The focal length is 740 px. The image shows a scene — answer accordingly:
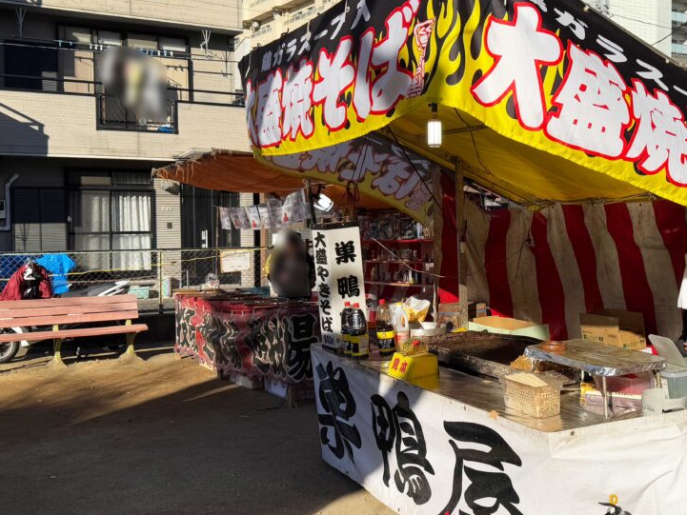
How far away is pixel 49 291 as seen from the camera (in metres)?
14.1

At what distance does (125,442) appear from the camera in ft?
27.9

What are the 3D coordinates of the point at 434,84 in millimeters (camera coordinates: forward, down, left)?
(4174, -987, -516)

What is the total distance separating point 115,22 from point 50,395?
44.5 feet

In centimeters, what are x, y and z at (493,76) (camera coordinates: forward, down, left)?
(392, -98, -81)

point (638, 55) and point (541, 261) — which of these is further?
point (541, 261)

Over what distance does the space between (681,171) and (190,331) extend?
10293 mm

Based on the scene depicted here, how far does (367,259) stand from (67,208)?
11185 mm

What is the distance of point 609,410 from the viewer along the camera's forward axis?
4.63 meters

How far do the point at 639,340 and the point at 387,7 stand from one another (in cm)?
416

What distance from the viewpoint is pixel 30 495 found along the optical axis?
22.6 ft

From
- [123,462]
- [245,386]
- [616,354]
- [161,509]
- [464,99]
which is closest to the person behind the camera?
[464,99]

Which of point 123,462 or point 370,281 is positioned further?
point 370,281

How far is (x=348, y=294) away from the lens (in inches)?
282

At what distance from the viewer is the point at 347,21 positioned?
17.8 feet

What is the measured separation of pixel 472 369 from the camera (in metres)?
6.30

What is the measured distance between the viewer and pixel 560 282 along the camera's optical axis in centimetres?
845

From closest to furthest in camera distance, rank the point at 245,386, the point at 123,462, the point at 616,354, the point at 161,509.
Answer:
the point at 616,354 → the point at 161,509 → the point at 123,462 → the point at 245,386

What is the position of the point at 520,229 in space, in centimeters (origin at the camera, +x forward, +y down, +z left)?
(896, -34, -218)

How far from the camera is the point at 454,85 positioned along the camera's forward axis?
405 cm

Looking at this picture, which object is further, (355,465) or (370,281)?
(370,281)

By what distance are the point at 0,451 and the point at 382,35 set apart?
6.29 metres

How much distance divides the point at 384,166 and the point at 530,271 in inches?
87.8
